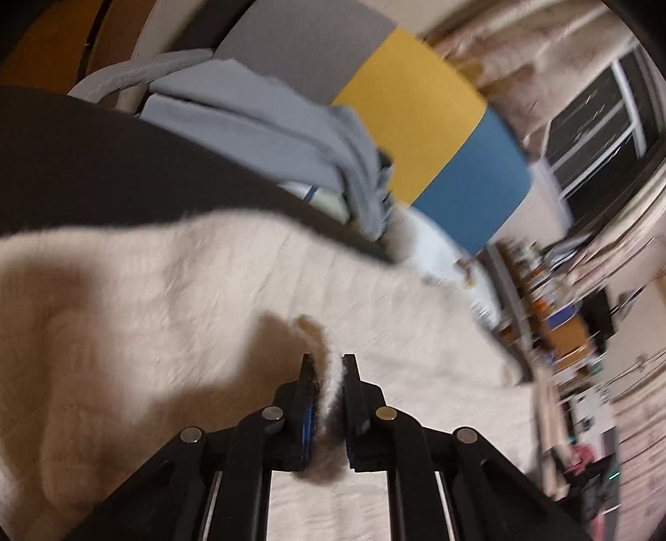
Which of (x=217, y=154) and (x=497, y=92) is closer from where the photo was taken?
(x=217, y=154)

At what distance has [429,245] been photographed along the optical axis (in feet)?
2.145

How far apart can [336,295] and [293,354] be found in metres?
0.054

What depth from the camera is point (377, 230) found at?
63.7 cm

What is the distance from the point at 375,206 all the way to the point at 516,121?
659 mm

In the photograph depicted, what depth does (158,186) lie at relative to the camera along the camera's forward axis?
0.520 feet

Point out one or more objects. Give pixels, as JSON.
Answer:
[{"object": "sweater", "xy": [161, 301]}]

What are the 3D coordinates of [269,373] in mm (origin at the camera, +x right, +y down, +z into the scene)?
(-32, 51, 123)

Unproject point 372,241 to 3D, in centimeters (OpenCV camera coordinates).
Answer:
(4.4, -3.2, 29.3)

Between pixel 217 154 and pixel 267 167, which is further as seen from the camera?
pixel 267 167

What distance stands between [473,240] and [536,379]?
0.596 metres

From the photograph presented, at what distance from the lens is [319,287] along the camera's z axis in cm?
17.0

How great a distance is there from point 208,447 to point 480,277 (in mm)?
890

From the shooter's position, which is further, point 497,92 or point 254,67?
point 497,92

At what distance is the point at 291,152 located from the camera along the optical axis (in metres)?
0.429

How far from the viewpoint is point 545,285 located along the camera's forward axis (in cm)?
108.6

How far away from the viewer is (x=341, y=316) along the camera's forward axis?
16.9 centimetres

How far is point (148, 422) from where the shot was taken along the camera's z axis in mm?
80
